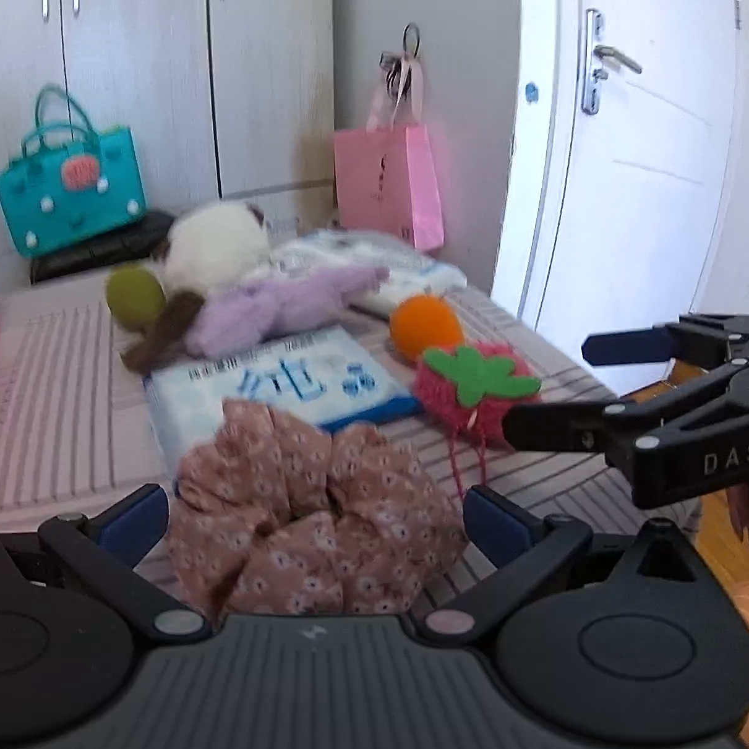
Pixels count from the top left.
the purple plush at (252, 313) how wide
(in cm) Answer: 3.3 centimetres
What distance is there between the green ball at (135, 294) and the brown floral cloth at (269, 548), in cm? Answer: Somewhere around 21.9 centimetres.
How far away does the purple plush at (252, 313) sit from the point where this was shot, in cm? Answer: 24.9 centimetres from the camera.
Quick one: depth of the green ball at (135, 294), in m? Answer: 0.289 metres from the camera.
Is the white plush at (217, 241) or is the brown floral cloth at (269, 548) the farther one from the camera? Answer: The white plush is deeper.
